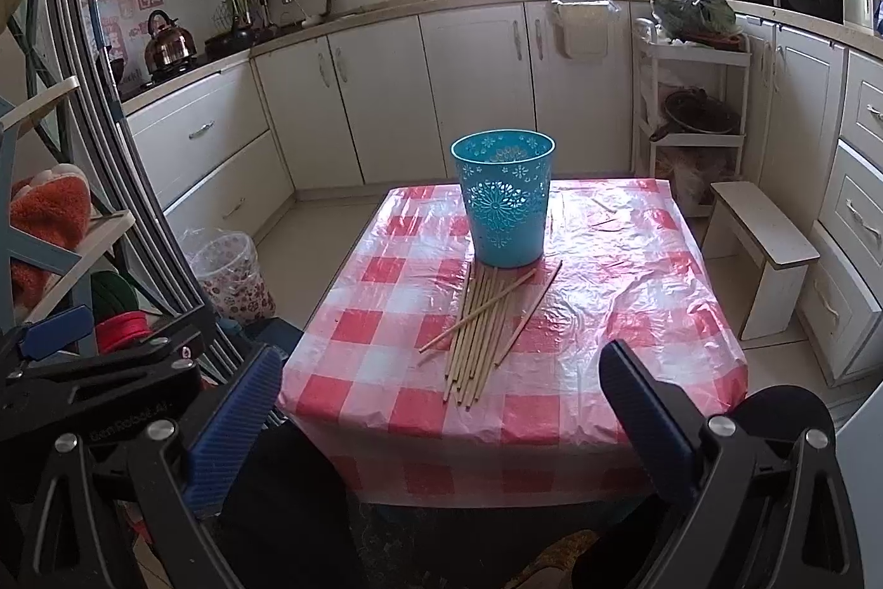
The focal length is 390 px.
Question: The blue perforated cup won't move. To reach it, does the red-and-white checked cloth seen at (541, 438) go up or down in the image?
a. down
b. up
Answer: b.

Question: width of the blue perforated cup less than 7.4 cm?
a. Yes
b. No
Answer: b.

